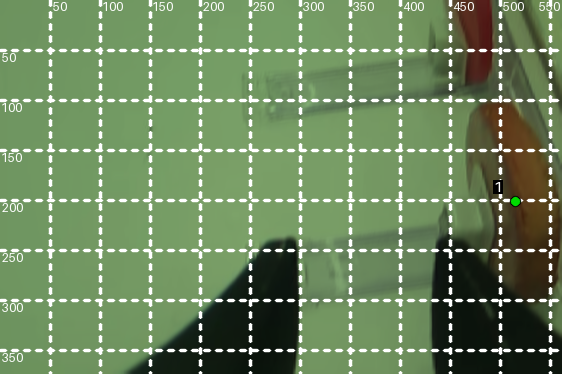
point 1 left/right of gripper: Right
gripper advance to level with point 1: 11.4 centimeters
